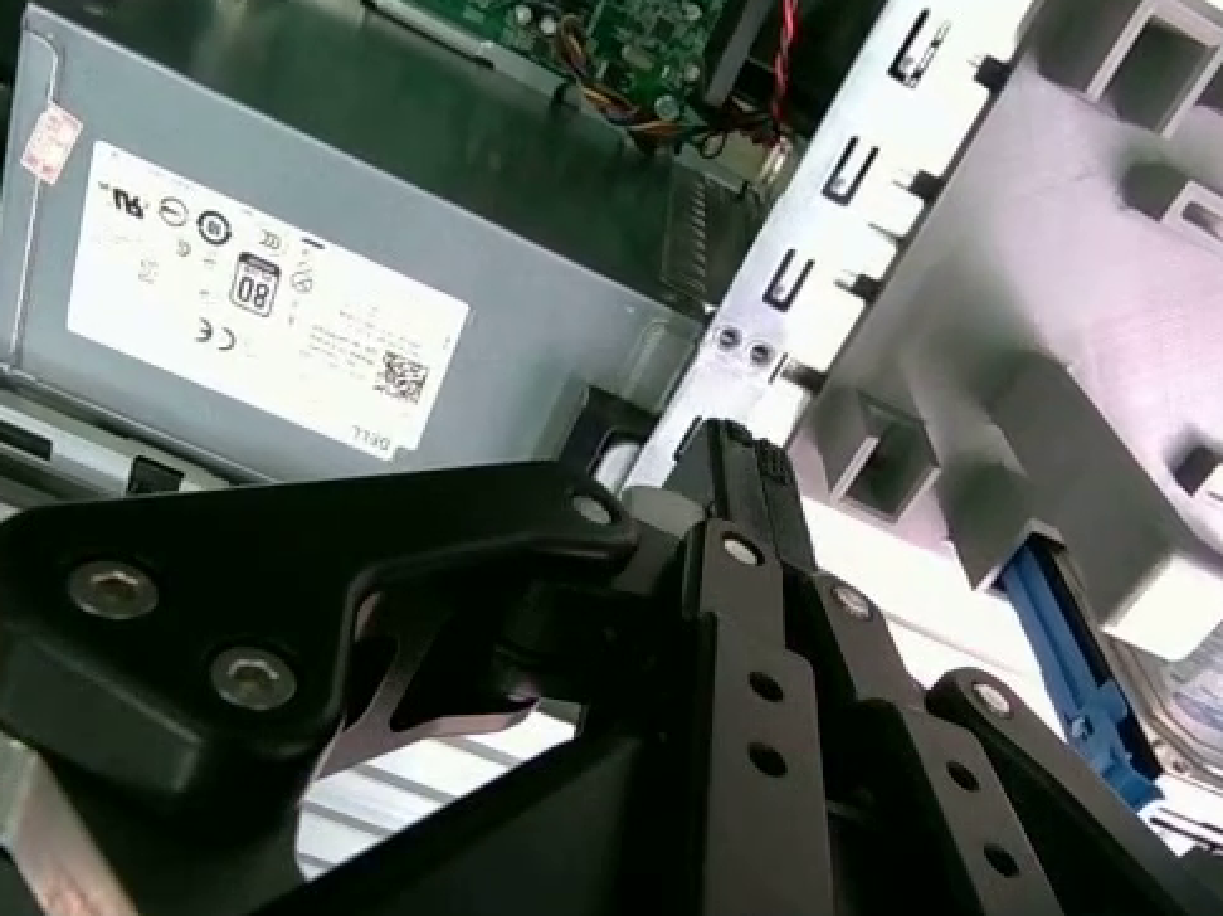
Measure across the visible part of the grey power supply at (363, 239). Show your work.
Actual size ~ 14.4 cm
Endpoints: (4, 193), (703, 284)
Size in pixels = sqrt((703 - 4)**2 + (284 - 193)**2) = 705 px
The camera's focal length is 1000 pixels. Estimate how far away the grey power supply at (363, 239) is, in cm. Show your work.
Depth = focal length * actual size / size in pixels = 1000 * 14.4 / 705 = 20.4 cm
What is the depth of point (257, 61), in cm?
21.1
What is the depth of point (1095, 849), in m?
0.101
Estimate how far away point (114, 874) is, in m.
0.068
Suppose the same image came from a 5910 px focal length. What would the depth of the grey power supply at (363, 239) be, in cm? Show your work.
Depth = focal length * actual size / size in pixels = 5910 * 14.4 / 705 = 120.7 cm
